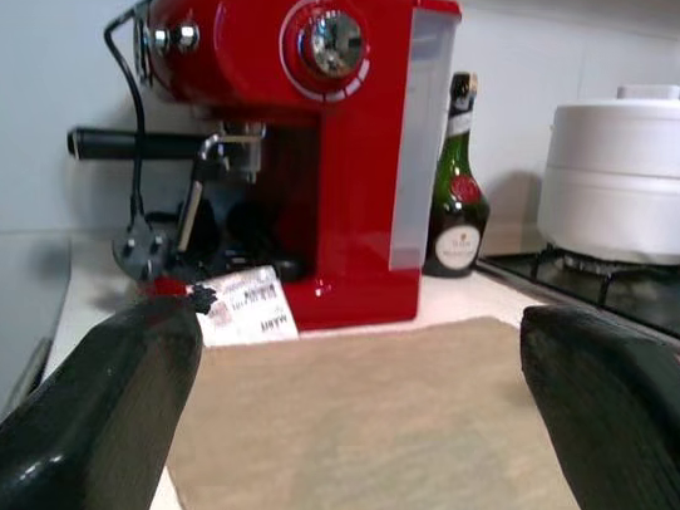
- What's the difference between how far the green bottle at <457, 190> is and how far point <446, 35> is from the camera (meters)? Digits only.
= 0.177
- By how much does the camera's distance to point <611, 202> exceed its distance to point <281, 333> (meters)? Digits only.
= 0.158
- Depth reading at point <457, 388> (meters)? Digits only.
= 0.348
